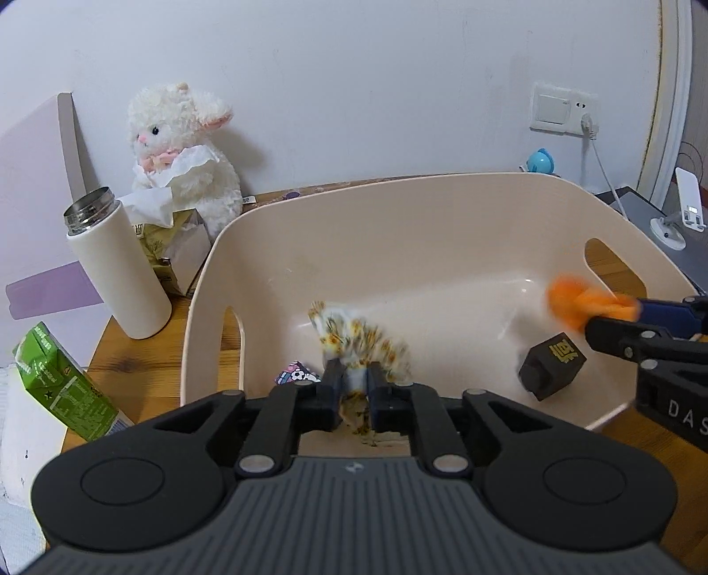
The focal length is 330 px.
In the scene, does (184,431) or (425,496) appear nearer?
(425,496)

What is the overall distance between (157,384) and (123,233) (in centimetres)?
14.0

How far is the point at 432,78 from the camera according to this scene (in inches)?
16.70

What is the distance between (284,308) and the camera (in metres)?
0.278

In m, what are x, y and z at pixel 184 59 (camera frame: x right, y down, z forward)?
(-0.251, -0.333, 0.350)

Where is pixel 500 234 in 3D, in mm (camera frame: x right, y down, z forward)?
(134, -49, 282)

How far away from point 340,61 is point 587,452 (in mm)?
505

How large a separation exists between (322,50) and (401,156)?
0.216m

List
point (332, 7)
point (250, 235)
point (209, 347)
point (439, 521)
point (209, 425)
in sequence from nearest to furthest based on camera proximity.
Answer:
1. point (439, 521)
2. point (209, 425)
3. point (209, 347)
4. point (250, 235)
5. point (332, 7)

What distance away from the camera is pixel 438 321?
28.2 centimetres

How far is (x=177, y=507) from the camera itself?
0.042m

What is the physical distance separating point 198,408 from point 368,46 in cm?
49.1

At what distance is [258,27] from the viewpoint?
1.120ft

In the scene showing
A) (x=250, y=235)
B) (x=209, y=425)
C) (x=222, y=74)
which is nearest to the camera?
(x=209, y=425)

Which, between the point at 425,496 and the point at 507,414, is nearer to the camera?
the point at 425,496

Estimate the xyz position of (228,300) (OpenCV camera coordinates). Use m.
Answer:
(-0.080, 0.009, 0.197)

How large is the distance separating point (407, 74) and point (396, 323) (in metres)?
0.379

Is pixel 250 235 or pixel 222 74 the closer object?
pixel 250 235

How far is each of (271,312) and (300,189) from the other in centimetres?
30.9

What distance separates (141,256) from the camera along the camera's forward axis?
0.887ft

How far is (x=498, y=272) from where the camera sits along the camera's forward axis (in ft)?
1.007

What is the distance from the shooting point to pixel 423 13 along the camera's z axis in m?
0.351

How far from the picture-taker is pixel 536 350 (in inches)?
8.45
